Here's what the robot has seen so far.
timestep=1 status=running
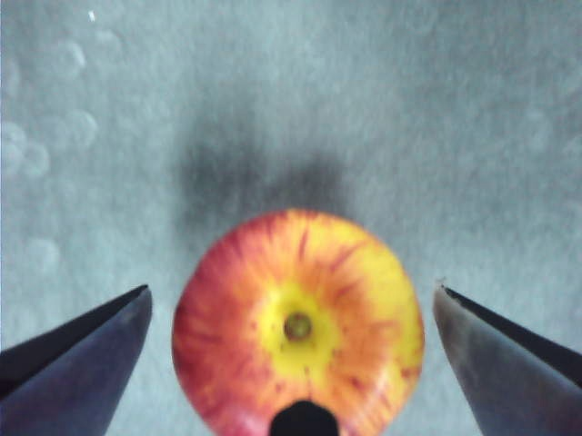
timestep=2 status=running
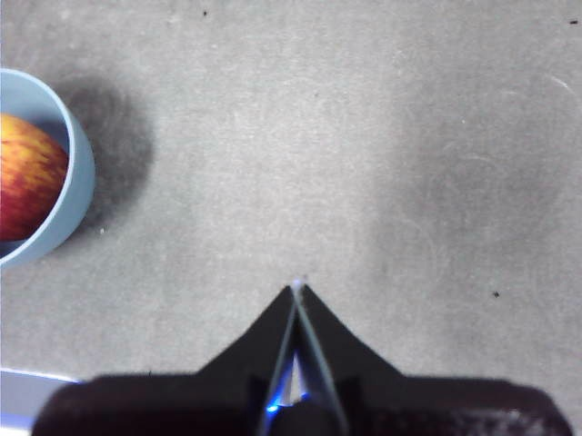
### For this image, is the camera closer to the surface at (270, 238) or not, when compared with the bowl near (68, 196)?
Nope

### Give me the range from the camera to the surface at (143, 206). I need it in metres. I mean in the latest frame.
0.269 m

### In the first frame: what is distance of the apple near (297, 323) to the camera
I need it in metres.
0.108 m

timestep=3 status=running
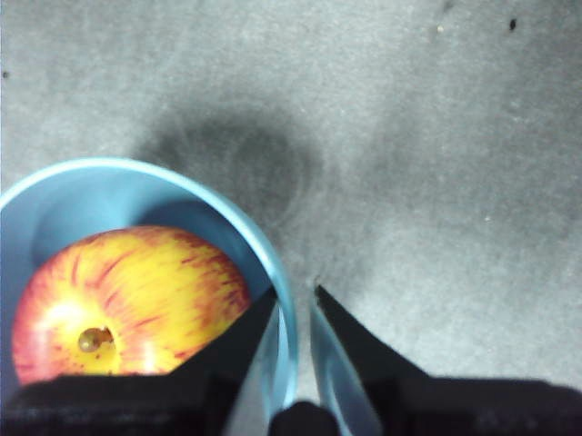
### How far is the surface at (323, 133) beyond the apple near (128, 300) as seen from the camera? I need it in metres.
0.044 m

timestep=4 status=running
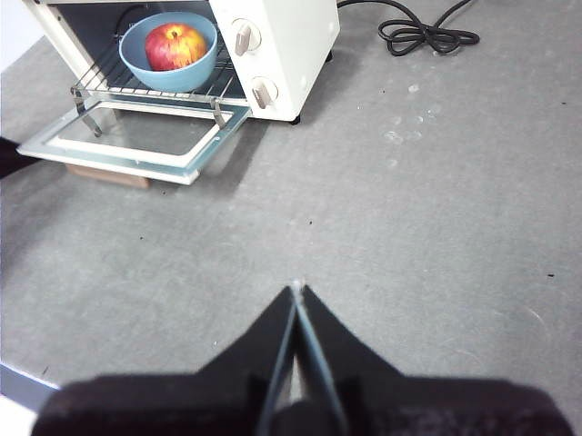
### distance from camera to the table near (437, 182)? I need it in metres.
0.476 m

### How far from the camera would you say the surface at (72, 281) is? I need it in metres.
0.499 m

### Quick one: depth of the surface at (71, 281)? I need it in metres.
0.500 m

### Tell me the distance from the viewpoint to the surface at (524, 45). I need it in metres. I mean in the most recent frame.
0.575 m

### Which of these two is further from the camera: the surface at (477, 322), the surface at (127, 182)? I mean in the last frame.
The surface at (127, 182)

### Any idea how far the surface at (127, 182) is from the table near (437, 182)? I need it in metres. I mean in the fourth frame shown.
0.411 m

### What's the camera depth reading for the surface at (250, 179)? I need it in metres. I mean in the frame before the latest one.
0.175 m

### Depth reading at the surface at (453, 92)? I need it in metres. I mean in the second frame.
0.266 m

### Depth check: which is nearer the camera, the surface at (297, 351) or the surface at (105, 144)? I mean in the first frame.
The surface at (297, 351)

